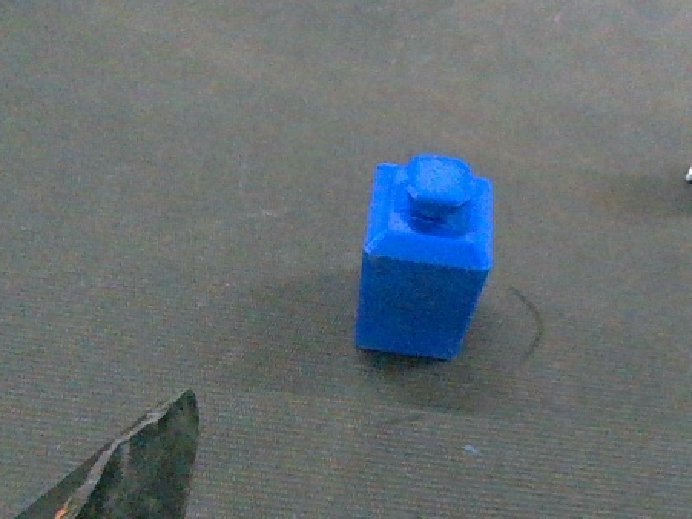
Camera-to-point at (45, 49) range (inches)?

15.8 inches

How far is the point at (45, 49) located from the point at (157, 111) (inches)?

3.7 inches

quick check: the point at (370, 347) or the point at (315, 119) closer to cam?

the point at (370, 347)

